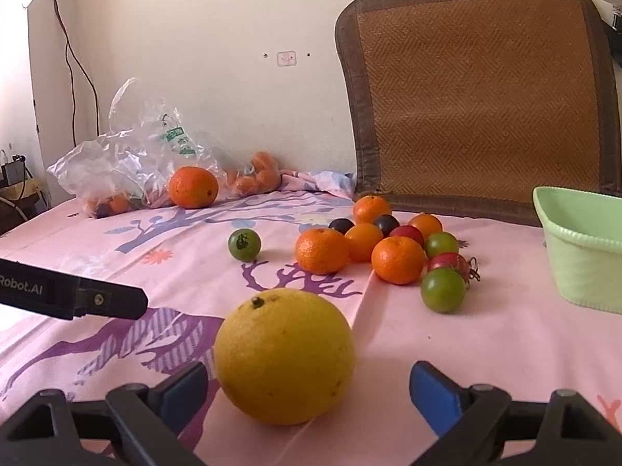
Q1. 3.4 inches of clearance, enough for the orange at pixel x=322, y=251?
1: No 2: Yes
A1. 2: Yes

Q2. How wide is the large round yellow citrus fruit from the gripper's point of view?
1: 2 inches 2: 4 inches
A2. 1: 2 inches

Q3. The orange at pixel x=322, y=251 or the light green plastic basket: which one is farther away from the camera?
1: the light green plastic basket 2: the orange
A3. 2: the orange

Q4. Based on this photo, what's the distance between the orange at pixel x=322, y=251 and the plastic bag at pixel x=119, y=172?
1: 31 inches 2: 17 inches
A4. 2: 17 inches

